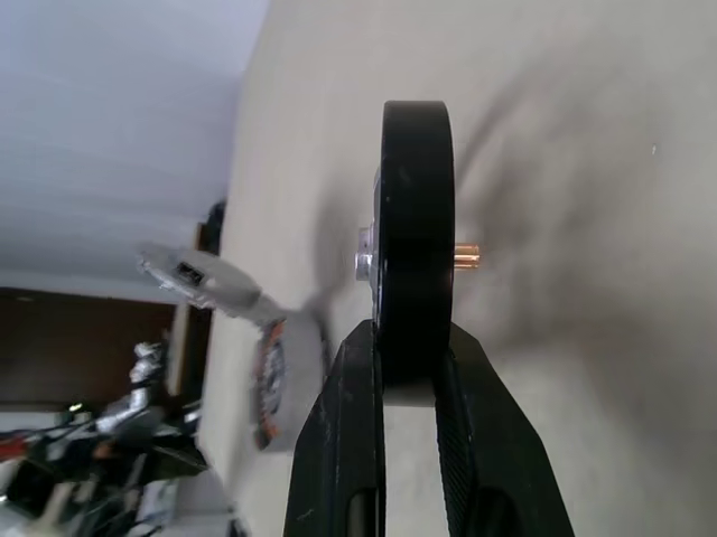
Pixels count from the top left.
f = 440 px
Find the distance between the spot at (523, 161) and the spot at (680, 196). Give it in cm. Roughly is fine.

about 6 centimeters

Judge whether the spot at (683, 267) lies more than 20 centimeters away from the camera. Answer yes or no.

no

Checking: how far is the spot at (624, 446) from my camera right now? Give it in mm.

about 107 millimeters

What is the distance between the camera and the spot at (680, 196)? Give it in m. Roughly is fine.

about 0.10 meters

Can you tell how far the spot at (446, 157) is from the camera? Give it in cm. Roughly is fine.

about 8 centimeters

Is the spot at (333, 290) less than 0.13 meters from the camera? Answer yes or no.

no

